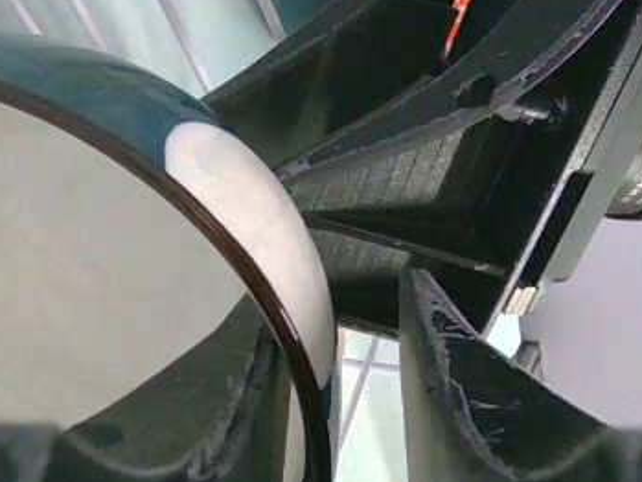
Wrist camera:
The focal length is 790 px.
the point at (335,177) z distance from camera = 0.169 m.
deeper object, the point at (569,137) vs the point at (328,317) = The point at (569,137).
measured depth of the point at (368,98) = 0.213 m.
